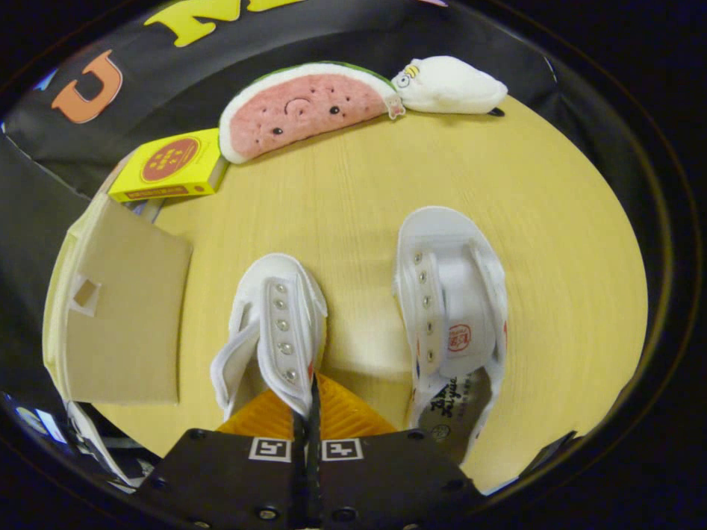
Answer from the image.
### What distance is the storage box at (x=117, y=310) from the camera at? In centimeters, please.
Approx. 15.8 centimeters

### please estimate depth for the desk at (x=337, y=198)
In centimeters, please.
Approx. 28.0 centimeters

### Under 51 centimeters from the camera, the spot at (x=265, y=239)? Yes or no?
Yes

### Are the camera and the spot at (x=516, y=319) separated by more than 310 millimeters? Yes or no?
No

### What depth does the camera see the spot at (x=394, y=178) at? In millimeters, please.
Approx. 274 millimeters

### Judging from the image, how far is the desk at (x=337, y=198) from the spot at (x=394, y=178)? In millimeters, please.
Approx. 77 millimeters

